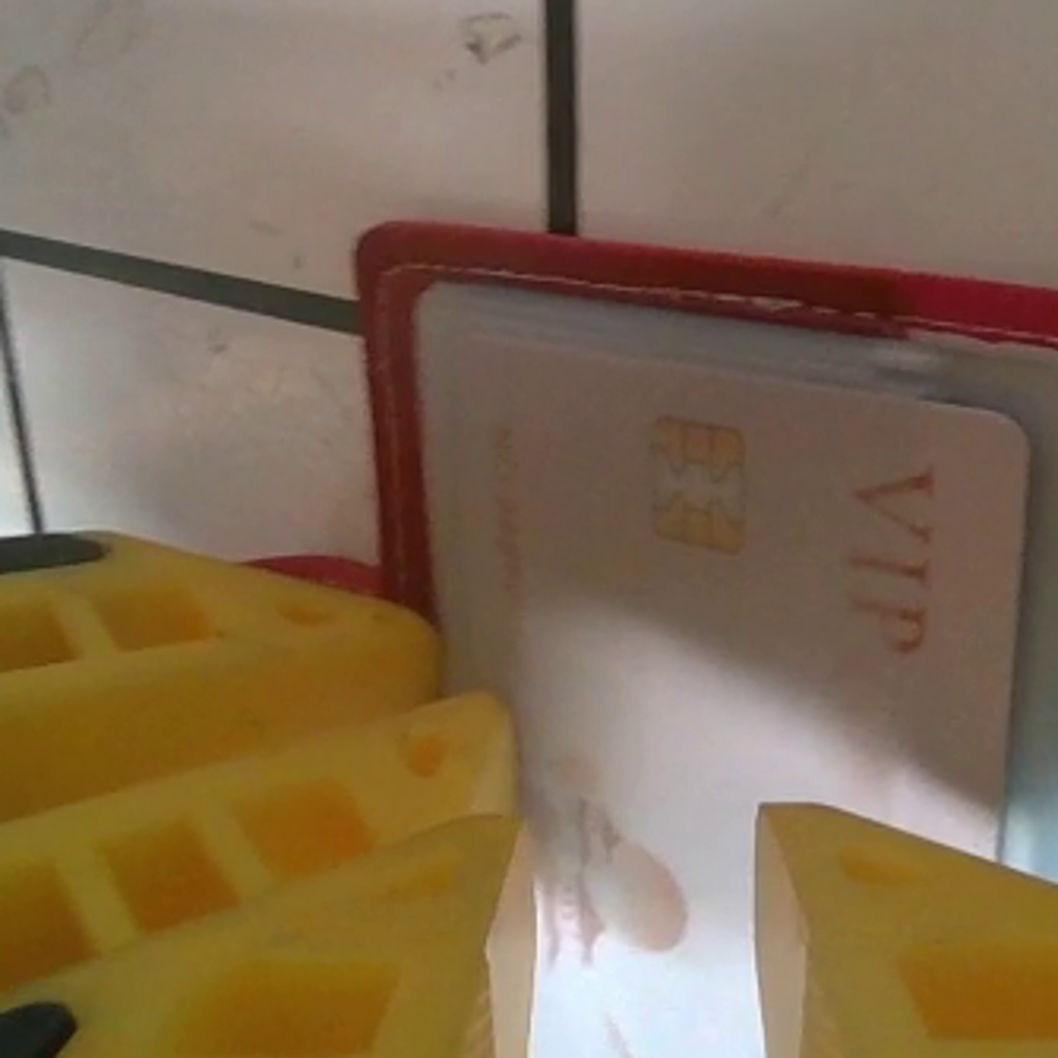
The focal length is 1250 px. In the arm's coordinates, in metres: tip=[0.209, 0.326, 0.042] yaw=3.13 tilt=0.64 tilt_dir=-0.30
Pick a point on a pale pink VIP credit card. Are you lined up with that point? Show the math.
Pale pink VIP credit card: pixel (731, 589)
Spot straight below the gripper: (778, 748)
Offset right in the picture ≈ -0.004 m
Offset up in the picture ≈ 0.015 m
Picture right, in the arm's axes = (cos(yaw), sin(yaw)) = (cos(3.13), sin(3.13)) = (-1.000, 0.012)
Picture up, in the arm's axes = (-sin(yaw), cos(yaw)) = (-0.012, -1.000)
Move = offset right * picture right + offset up * picture up = -0.004 * (-1.000, 0.012) + 0.015 * (-0.012, -1.000) = (0.004, -0.015) m
Target = tip + move = (0.209, 0.326) + (0.004, -0.015) = (0.213, 0.311) m
Distance to move = sqrt(0.004^2 + (-0.015)^2) = 0.016 m
Lined up (within 0.02 m)? 0.016 < 0.02, so yes
